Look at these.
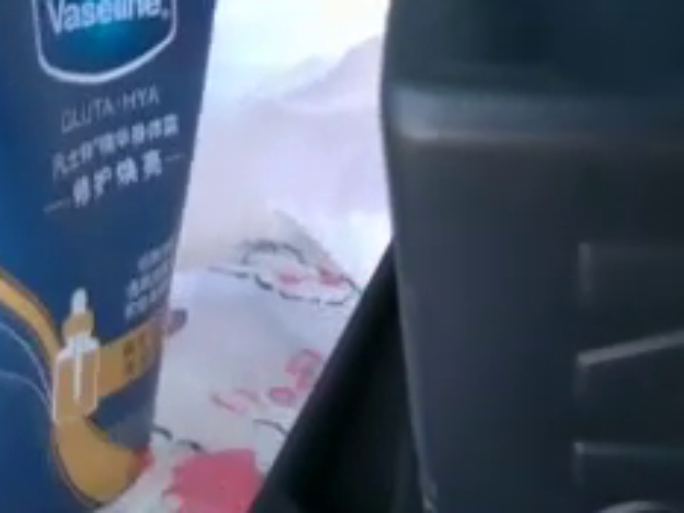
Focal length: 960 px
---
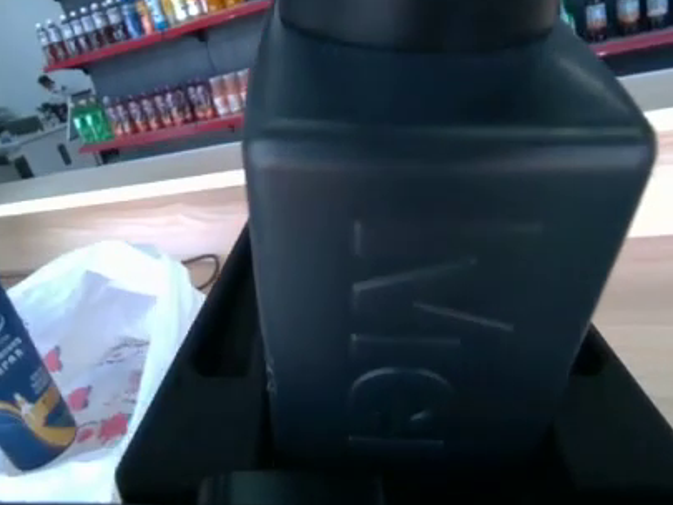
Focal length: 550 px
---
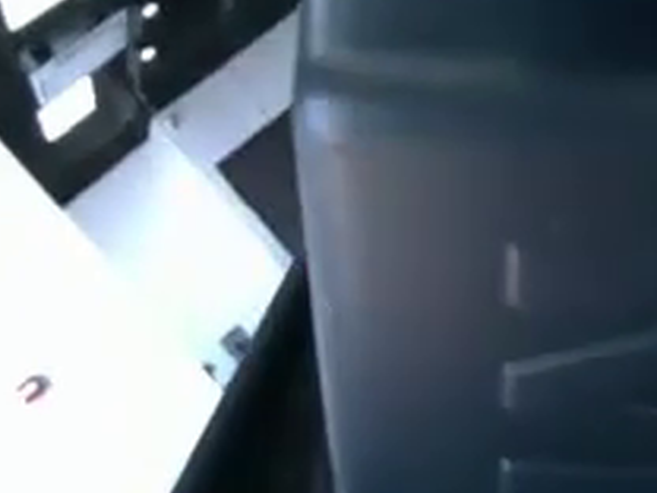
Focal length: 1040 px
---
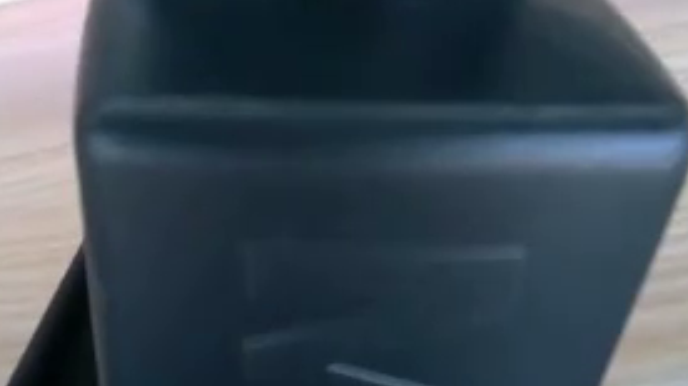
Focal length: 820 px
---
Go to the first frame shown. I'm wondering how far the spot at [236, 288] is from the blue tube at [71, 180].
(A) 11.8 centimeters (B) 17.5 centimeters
(B) 17.5 centimeters
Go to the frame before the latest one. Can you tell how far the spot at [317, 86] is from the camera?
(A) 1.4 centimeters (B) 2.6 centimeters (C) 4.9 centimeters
(C) 4.9 centimeters
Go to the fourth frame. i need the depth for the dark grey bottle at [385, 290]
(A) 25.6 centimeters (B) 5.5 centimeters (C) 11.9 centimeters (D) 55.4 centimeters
(B) 5.5 centimeters
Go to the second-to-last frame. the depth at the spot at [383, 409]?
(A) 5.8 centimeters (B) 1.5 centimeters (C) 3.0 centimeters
(A) 5.8 centimeters
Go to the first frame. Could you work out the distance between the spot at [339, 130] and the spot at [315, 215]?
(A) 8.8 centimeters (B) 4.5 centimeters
(B) 4.5 centimeters
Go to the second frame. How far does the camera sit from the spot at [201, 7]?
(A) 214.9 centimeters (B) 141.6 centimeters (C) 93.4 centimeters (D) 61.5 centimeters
(A) 214.9 centimeters
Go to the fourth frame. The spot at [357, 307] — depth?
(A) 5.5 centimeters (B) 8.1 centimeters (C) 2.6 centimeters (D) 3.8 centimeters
(A) 5.5 centimeters
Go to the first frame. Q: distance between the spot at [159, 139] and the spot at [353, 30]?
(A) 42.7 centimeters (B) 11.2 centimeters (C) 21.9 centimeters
(B) 11.2 centimeters
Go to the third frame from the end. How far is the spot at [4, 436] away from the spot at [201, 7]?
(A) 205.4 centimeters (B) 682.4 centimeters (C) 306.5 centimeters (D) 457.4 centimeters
(A) 205.4 centimeters
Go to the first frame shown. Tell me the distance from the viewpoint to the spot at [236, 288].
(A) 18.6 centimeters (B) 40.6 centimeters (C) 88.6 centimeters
(B) 40.6 centimeters
